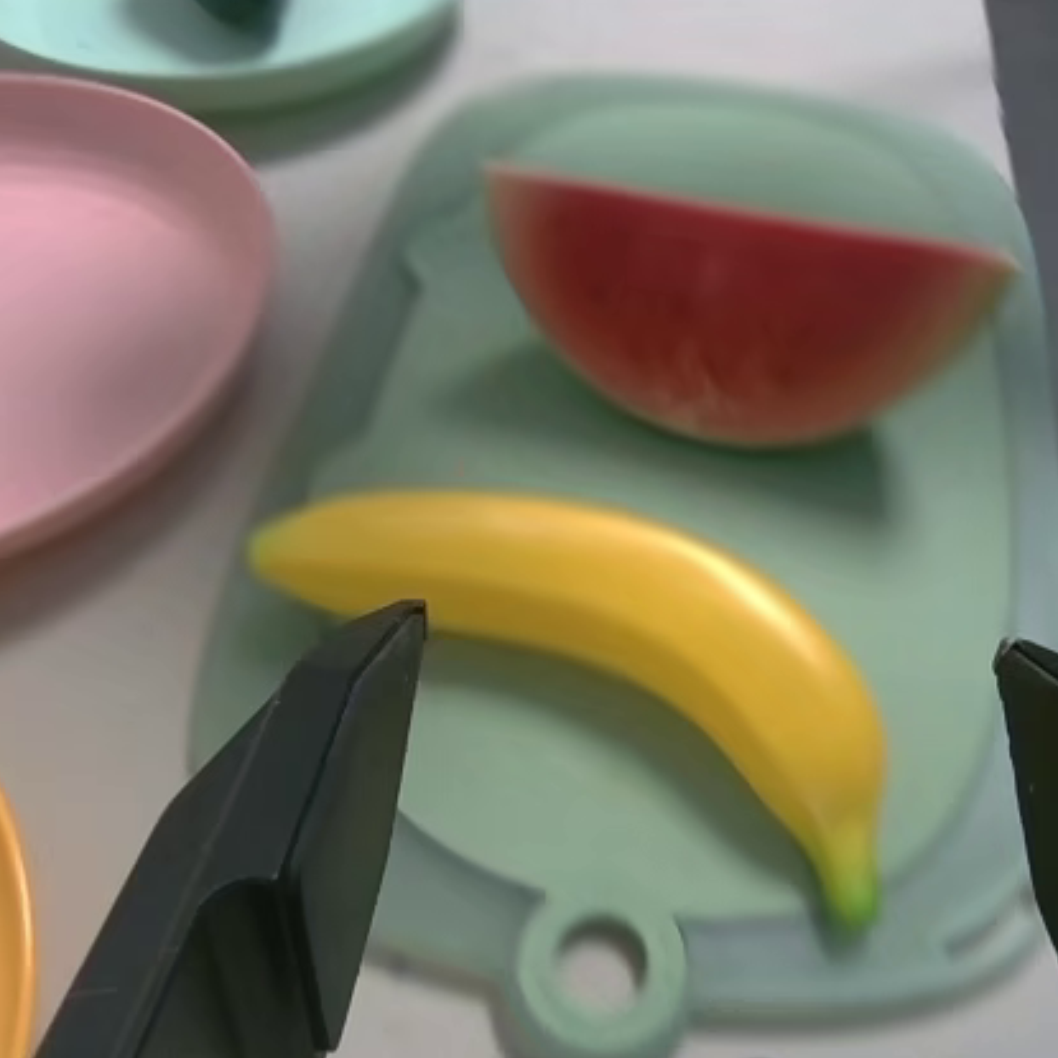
The answer for where the banana is vertically in the image relative to the watermelon is down.
With the camera unmoved, the horizontal direction the watermelon must move in to be centred is left.
